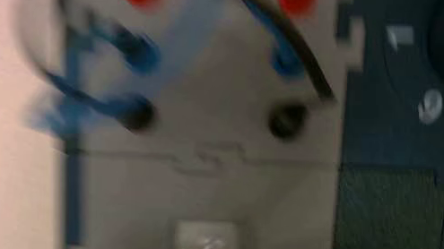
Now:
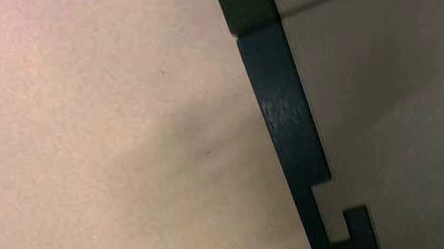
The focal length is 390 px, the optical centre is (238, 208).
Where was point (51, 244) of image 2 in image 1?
out of view
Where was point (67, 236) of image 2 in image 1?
out of view
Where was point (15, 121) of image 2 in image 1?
out of view
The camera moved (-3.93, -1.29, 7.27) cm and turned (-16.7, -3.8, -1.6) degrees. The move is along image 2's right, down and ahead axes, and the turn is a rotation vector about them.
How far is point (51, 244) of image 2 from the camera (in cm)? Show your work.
In image 1: out of view, so can't triangulate
Depth ≈ 20.6 cm
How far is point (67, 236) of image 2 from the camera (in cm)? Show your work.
In image 1: out of view, so can't triangulate
Depth ≈ 20.3 cm
